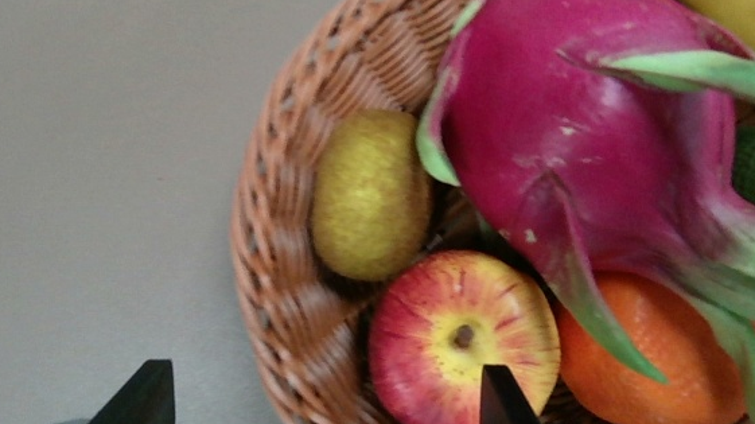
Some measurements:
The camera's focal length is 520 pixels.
jaws-to-apple translation ... 46 mm right, then 18 mm up, then 26 mm forward
fingertip-to-basket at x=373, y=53 displacement ... 16 mm right, then 118 mm up, then 69 mm forward
the large pink dragon fruit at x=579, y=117 lateral offset from the jaws ... 77 mm right
